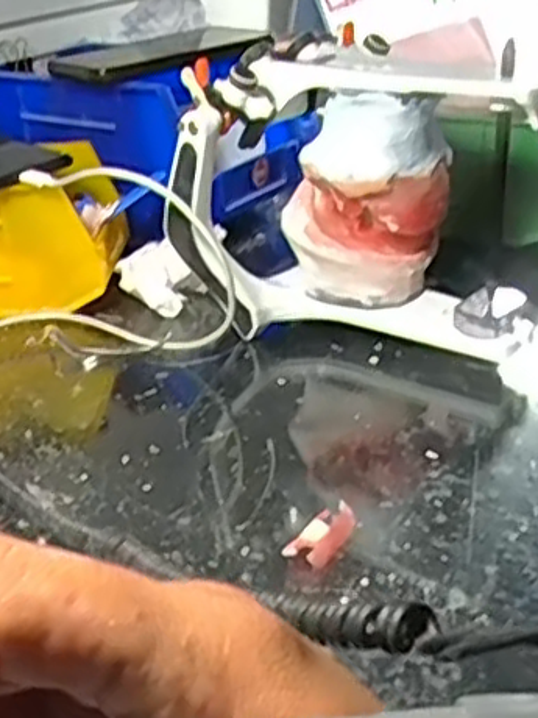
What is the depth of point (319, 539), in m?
0.360
